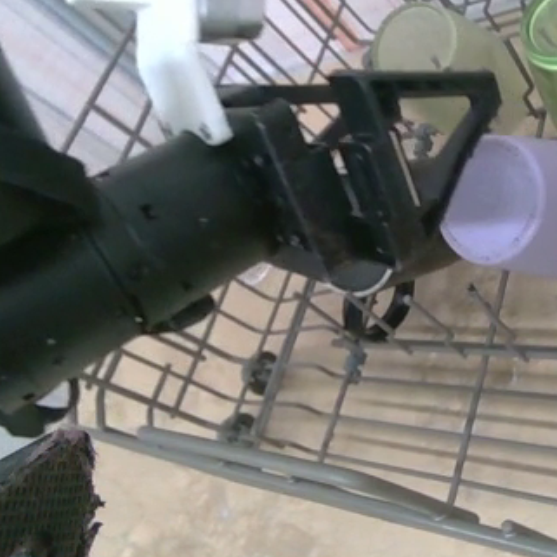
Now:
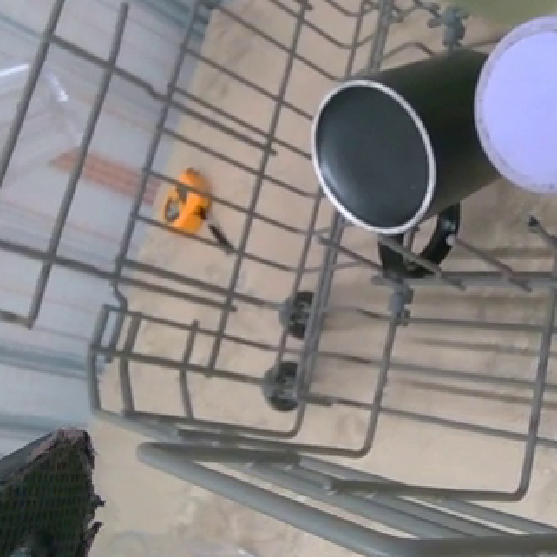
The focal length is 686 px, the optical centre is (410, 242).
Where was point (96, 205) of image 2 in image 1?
hidden
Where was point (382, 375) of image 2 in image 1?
[332, 423]
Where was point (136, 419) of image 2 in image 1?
[115, 432]
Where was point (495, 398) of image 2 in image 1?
[428, 452]
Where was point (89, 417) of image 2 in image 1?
hidden
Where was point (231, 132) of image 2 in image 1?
hidden
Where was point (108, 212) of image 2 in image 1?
hidden
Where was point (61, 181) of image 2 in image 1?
hidden
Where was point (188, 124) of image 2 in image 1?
hidden
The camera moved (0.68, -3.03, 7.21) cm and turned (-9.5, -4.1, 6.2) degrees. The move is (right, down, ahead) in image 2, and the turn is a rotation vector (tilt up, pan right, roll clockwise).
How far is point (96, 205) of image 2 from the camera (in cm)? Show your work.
Same point in image 1: hidden, so can't triangulate
Depth: about 80.1 cm
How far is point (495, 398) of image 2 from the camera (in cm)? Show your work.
Same point in image 1: (428, 452)
Lens distortion: small
With the camera's turn undone = (428, 452) rotated by (9.5, 4.1, -6.2) degrees = (492, 328)
Disparity in y = 328 - 398 = -70 px
Pixels from centre = 328 - 242 = 86 px
Depth = (focal length * move down - pixels from centre * move ahead) / disparity = (686 * (-3.03) - 86 * 7.21) / (-70) = (-2078.58 - 620.06) / (-70) = -2698.64 / (-70) = 38.6 cm
